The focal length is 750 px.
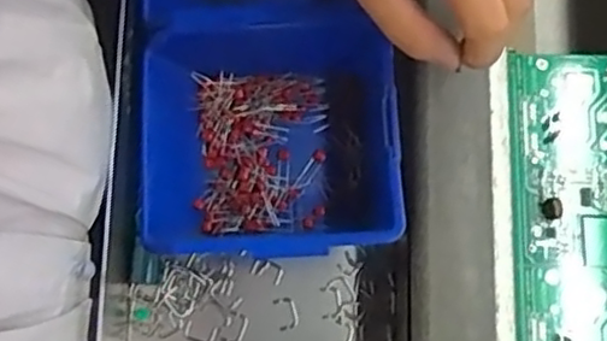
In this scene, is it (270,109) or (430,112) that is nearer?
(430,112)

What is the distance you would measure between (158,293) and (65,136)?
0.124 metres

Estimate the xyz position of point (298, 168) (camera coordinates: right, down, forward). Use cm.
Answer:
(-0.3, -0.1, 42.6)

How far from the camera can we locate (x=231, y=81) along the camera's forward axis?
0.430 metres

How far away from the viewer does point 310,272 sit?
0.422 metres

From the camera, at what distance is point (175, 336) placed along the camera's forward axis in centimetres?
41.7

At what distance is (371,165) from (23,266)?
19.2 centimetres

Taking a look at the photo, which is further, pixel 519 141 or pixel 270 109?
pixel 270 109

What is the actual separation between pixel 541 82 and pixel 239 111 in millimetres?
165

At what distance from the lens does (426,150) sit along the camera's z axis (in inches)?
14.74

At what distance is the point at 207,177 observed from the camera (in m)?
0.425

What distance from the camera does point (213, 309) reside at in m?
0.419

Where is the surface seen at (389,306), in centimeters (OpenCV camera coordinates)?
(4.7, 7.5, 41.5)

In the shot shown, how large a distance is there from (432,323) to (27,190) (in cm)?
19.1

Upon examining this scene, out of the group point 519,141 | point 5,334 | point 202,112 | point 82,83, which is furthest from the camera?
point 202,112

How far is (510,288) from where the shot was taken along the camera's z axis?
1.192 ft

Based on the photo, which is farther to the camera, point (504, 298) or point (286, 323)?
point (286, 323)

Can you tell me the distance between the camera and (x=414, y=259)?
14.35 inches

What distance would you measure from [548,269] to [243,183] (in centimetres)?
16.8

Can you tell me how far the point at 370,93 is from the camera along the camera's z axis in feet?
1.393

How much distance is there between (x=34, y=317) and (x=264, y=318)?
13.4cm

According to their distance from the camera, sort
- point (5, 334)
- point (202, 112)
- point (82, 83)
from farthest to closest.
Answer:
point (202, 112) → point (82, 83) → point (5, 334)

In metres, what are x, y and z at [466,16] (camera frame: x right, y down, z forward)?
(0.065, -0.061, 0.296)
